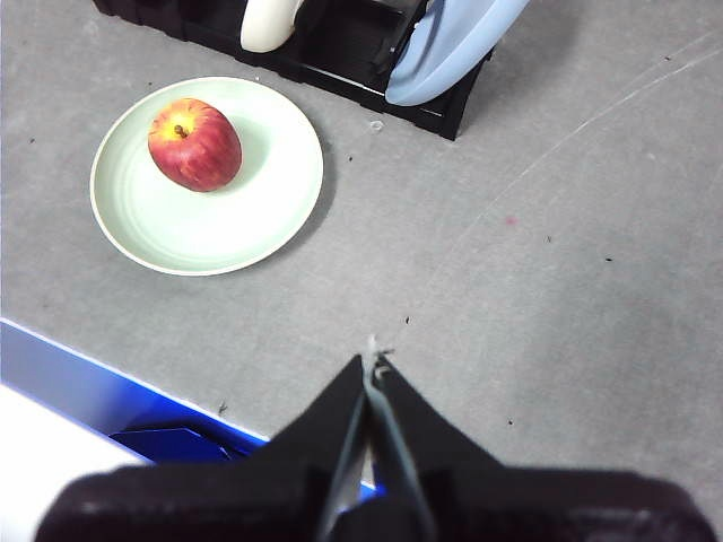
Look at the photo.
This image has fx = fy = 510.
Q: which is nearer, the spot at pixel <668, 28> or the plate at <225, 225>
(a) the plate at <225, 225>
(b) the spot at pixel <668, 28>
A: a
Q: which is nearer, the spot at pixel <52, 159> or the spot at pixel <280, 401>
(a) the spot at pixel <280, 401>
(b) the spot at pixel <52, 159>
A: a
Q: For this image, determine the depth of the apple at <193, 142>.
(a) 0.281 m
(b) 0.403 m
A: b
